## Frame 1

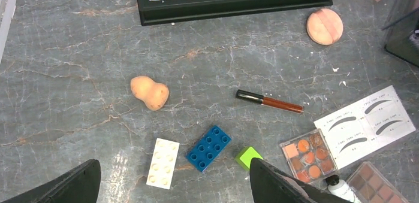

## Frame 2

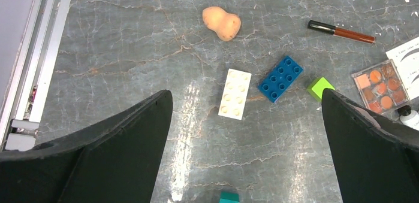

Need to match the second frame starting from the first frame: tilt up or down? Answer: Down.
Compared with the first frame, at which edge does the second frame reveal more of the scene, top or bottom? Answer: Bottom.
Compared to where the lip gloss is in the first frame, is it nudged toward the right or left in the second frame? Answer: Right.
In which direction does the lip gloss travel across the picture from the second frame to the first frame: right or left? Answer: Left.
